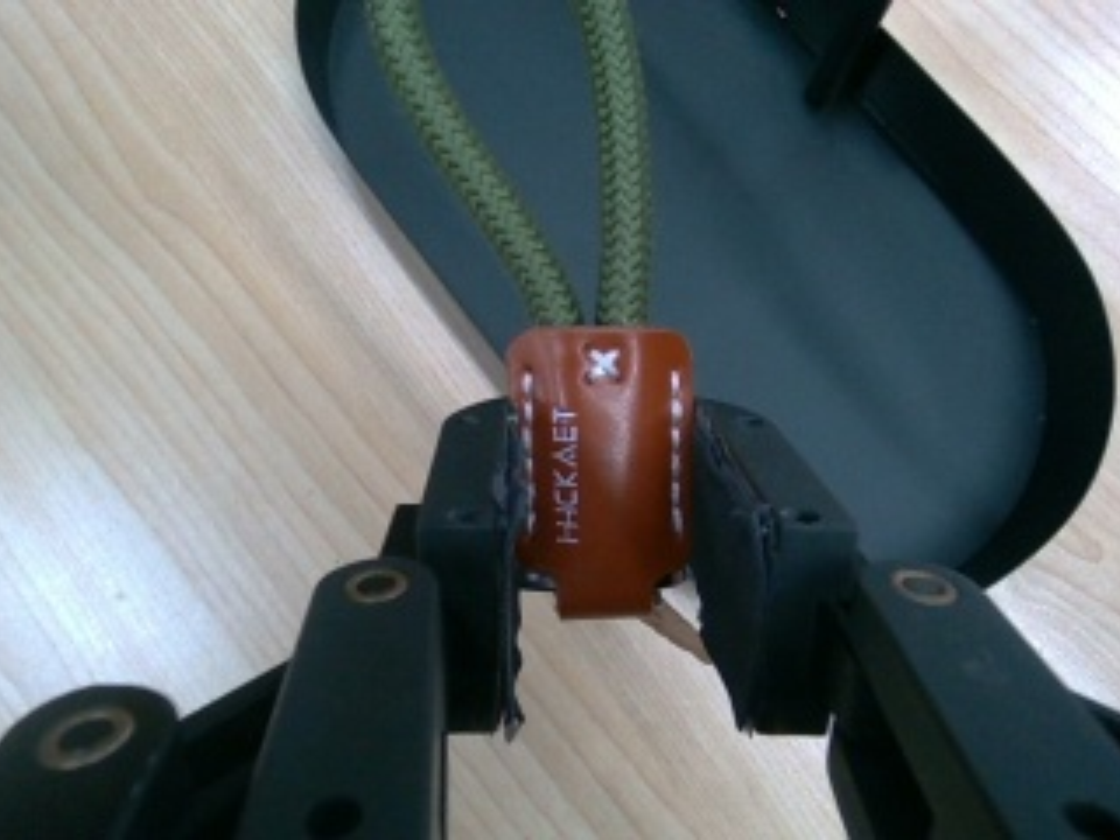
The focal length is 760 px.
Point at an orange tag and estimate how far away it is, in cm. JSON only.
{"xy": [596, 379], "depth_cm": 8.4}
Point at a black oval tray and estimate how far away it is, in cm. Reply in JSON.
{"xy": [876, 288], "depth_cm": 24.6}
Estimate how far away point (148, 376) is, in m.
0.258
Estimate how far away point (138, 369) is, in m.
0.259
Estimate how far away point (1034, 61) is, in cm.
25.4
